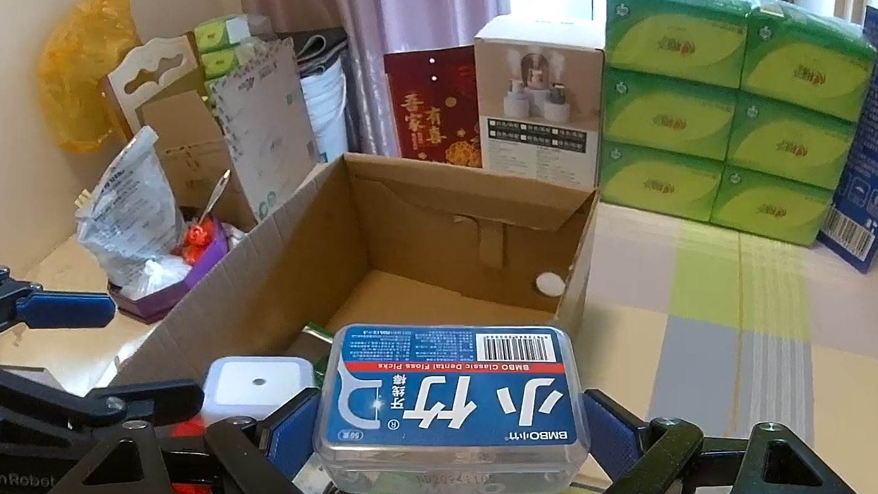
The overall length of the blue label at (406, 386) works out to 6.8 cm.
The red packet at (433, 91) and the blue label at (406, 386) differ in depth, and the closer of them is the blue label.
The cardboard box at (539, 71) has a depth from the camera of 42.4 cm.
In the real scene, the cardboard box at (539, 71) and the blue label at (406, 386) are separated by 38.9 cm, point to point.
